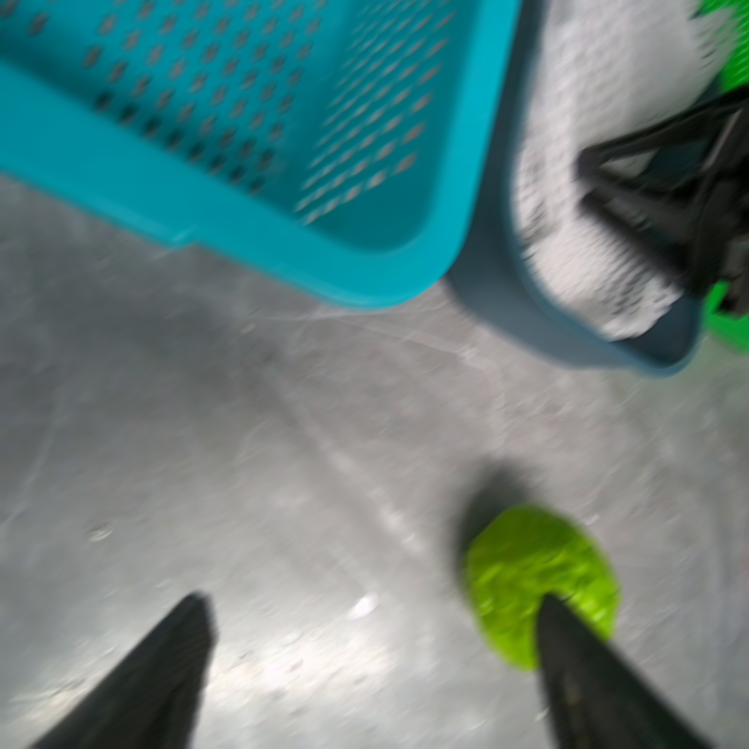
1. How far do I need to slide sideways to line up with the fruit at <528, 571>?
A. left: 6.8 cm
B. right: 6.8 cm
B. right: 6.8 cm
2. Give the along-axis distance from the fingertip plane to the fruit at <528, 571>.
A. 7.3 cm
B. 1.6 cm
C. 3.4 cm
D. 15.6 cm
A. 7.3 cm
